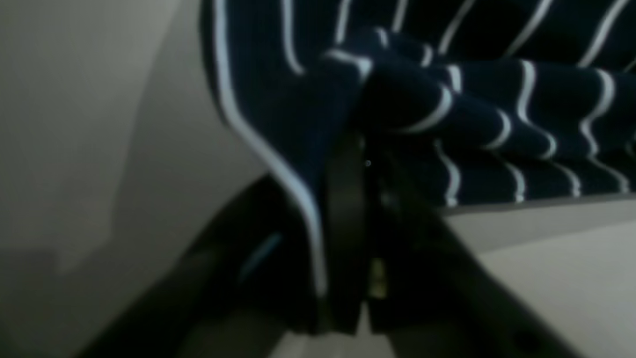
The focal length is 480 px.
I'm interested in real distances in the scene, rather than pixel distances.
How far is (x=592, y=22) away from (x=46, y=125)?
248mm

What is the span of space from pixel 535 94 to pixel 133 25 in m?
0.181

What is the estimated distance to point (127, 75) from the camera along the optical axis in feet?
0.745

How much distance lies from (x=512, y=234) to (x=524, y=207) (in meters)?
0.013

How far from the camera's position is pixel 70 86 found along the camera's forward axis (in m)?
0.227

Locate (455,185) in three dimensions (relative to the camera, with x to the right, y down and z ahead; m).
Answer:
(0.056, 0.003, 0.192)

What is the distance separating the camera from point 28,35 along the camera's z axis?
228mm

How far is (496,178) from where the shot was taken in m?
0.196

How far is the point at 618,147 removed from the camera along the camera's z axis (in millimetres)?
201

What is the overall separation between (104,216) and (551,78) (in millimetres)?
205

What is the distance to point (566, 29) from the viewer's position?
0.647ft

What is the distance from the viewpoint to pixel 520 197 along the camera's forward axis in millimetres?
197

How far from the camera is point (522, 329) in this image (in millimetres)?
62

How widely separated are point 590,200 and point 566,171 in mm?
24

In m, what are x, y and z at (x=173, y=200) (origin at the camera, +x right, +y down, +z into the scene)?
(-0.067, 0.010, 0.227)

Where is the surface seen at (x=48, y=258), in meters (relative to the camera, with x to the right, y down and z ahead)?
(-0.126, 0.037, 0.228)

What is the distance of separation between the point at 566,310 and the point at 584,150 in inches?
2.95

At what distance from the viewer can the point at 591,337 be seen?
0.215 metres
